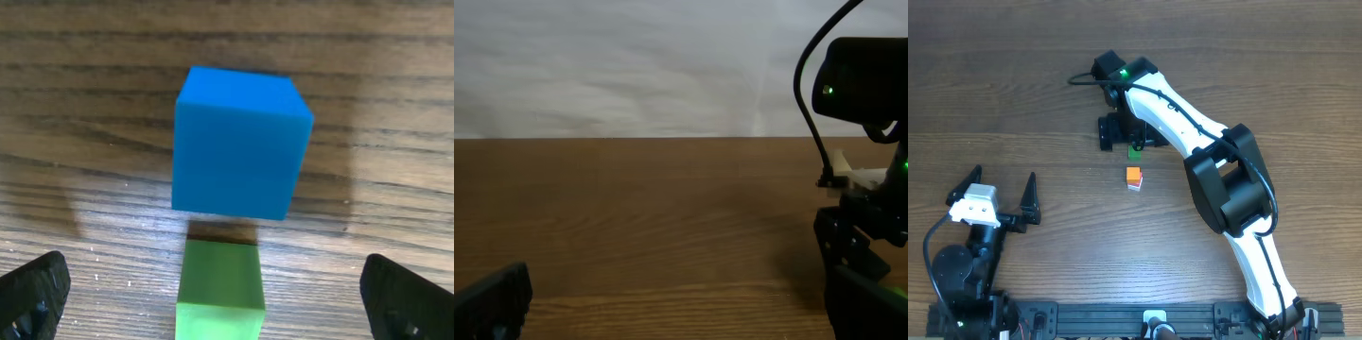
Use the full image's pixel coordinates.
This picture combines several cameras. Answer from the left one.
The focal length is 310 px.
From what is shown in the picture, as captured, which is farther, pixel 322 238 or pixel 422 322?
pixel 322 238

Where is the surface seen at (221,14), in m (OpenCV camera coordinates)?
(-0.001, -0.038, 0.077)

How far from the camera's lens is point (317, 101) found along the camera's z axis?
0.088 metres

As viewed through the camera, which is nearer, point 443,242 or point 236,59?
point 236,59

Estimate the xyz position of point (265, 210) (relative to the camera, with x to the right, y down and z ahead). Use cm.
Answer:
(0.9, 1.0, 7.2)

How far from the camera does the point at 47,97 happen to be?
0.282 ft

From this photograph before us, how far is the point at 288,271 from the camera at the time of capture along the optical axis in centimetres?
12.0

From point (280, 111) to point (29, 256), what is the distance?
0.109m

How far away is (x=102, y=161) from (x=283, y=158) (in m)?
0.060

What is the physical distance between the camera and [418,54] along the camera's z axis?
82 mm

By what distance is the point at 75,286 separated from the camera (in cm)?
12.2

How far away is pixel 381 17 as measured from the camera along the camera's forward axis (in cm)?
7.8

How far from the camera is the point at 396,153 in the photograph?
9.6 centimetres

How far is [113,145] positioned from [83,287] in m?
0.067

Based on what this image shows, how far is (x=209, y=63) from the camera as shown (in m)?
0.082

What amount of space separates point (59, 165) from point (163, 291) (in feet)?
0.210

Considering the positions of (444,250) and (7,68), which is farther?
(444,250)
